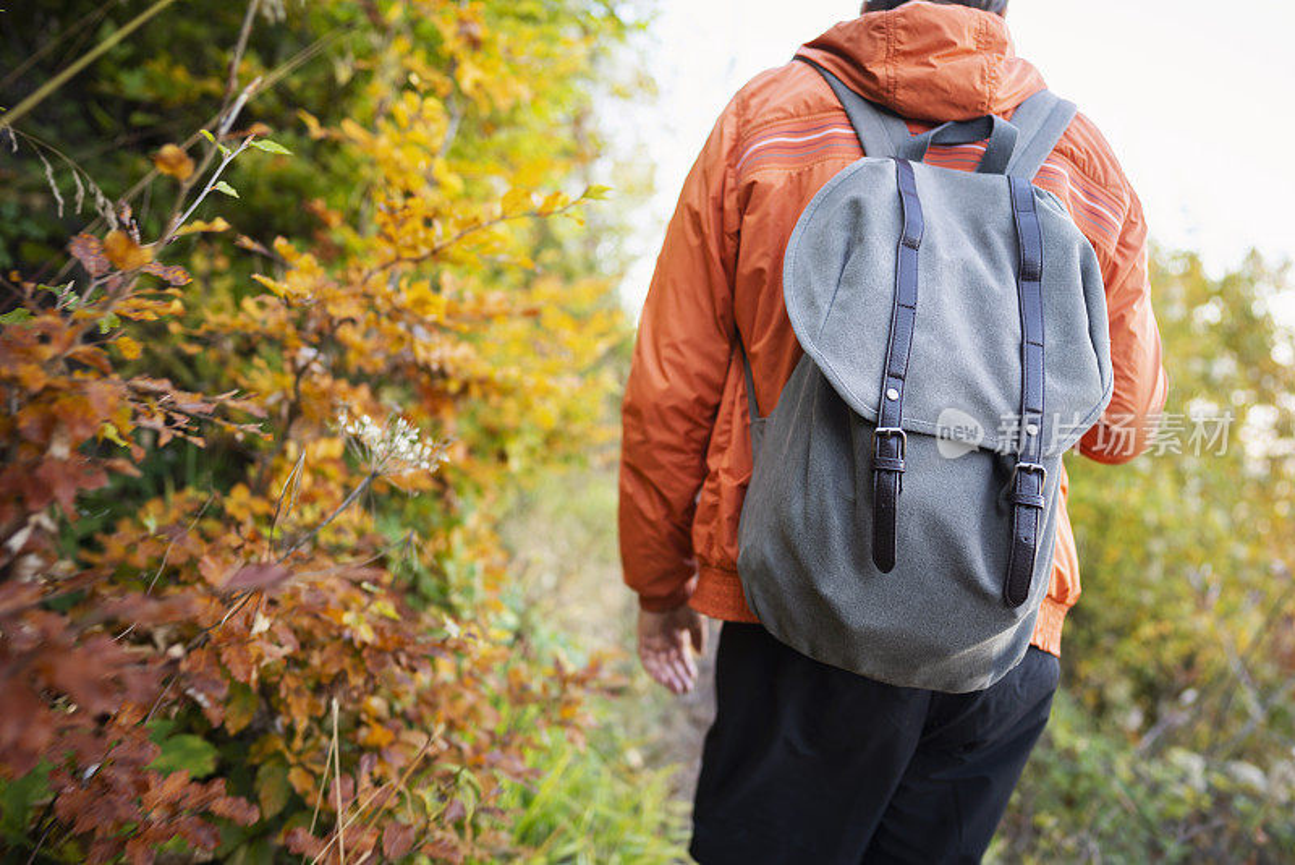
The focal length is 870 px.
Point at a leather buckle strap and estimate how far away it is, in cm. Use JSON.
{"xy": [1031, 400], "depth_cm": 64.9}
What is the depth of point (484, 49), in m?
1.101
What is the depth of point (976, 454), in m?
0.644
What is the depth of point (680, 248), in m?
0.829
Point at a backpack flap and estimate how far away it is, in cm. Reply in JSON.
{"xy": [949, 305], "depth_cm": 66.3}
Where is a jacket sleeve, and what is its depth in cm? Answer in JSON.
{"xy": [677, 376], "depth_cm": 82.2}
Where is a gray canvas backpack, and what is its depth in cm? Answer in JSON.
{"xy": [923, 404], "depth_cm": 64.2}
